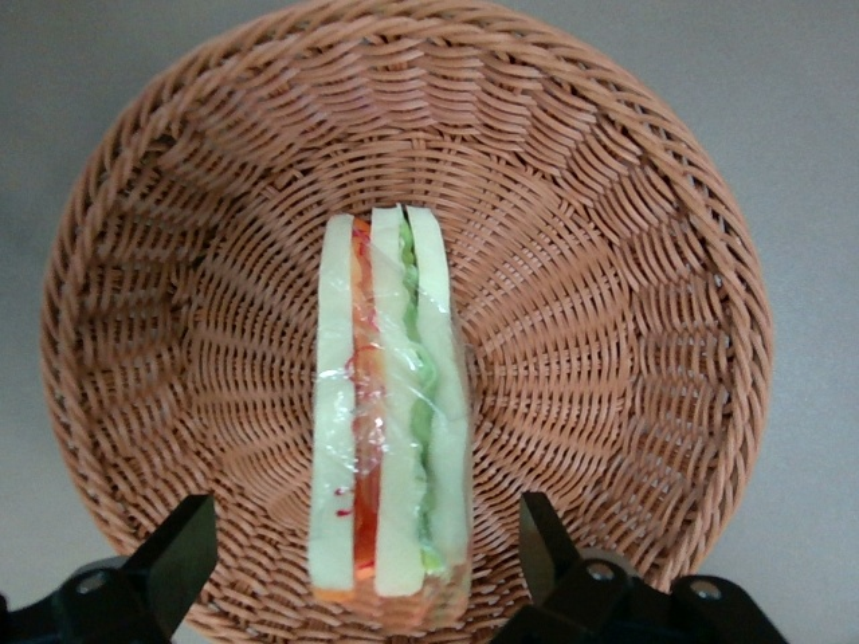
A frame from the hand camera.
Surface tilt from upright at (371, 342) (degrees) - 46°
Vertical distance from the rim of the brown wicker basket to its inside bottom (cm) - 4.4 cm
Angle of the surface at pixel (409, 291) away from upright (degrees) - 38°
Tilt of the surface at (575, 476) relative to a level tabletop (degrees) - 4°
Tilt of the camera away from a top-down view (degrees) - 13°
